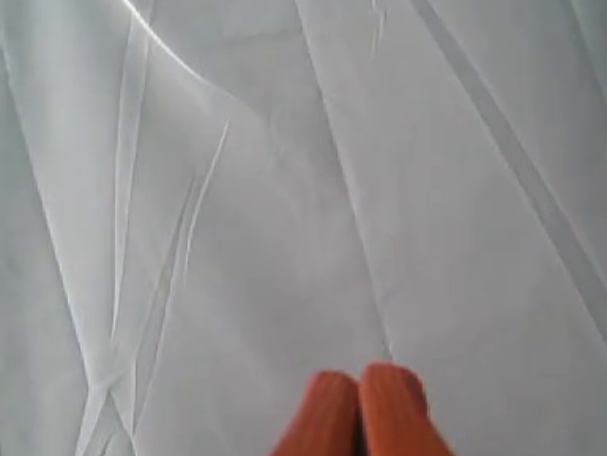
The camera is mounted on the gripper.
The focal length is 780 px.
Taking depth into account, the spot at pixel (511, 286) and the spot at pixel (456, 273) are 5 cm apart.
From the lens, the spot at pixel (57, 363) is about 75 cm away.
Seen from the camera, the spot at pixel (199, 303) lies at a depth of 73 cm.
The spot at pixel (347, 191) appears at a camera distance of 72 cm.
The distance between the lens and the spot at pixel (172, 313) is 73 cm.
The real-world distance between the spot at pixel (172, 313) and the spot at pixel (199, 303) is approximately 3 cm.
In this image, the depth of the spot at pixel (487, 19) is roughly 70 cm.
